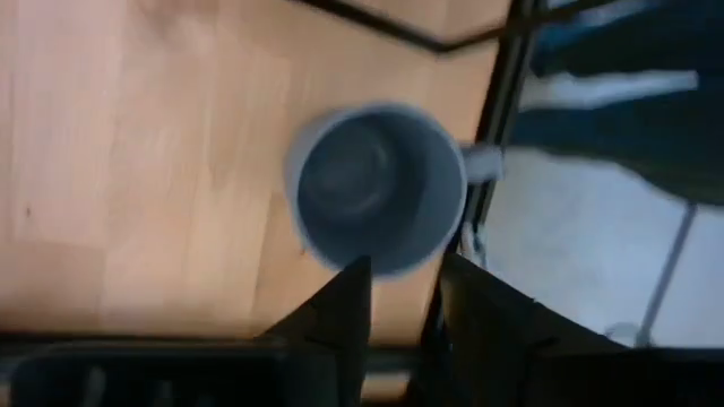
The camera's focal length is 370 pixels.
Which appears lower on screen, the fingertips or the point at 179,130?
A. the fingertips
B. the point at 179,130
A
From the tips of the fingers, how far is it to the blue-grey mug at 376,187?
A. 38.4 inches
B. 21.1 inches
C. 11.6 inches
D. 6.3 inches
D
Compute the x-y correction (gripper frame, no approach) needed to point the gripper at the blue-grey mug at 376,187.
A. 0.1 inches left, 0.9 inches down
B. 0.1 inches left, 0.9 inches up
A
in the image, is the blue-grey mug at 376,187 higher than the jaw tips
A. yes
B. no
A
